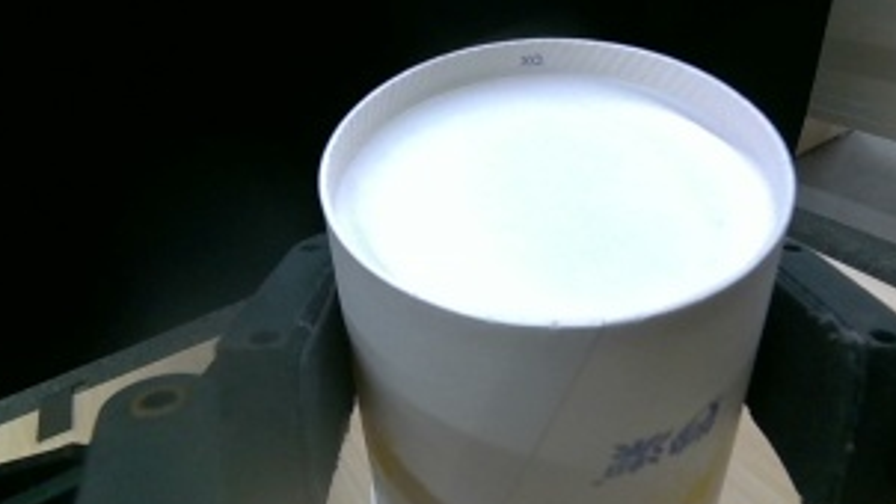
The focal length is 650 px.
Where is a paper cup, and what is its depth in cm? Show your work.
Location: (556, 179)
Edges: (345, 314), (763, 314)
Size in the image = 763 - 345 = 418 px
Real size ≈ 4.7 cm
Depth = focal length × real size / size in the image = 650 × 4.7 / 418 = 7.3 cm
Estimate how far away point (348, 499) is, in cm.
34.8
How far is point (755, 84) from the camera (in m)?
1.252
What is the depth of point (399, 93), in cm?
9.0
